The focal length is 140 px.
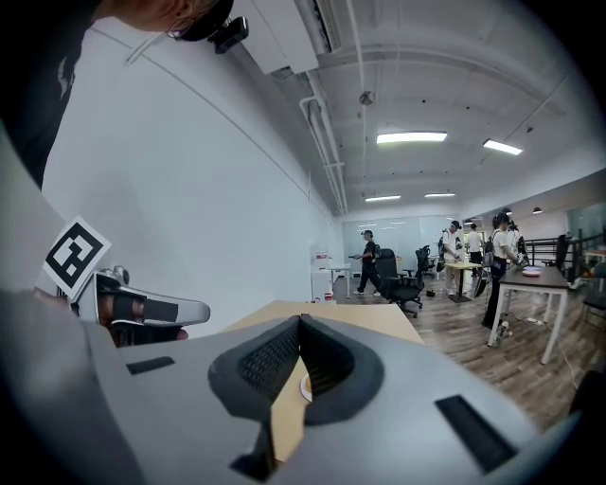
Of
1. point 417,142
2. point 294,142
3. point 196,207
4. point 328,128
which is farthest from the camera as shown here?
point 417,142

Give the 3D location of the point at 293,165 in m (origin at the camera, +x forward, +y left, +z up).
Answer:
(1.765, 0.133, 1.033)

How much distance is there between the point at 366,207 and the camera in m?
4.734

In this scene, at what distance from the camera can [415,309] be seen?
1.966 m

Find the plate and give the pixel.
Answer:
(303, 388)

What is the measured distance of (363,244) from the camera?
4725 millimetres

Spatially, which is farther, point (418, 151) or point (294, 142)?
point (418, 151)

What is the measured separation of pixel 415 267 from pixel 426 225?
4.929 feet

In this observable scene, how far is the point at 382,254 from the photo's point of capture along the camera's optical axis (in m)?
2.158

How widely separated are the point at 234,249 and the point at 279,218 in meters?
0.659

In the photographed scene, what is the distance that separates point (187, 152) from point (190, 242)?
431 millimetres

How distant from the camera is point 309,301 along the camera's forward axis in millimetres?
2072

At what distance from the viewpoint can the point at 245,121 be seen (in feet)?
2.866

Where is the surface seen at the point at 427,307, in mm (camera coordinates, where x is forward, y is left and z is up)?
(1898, -2164, -1123)

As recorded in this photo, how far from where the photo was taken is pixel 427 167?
316.3cm

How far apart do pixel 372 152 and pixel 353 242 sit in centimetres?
291.7

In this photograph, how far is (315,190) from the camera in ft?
9.258

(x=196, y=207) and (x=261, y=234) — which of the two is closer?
(x=196, y=207)
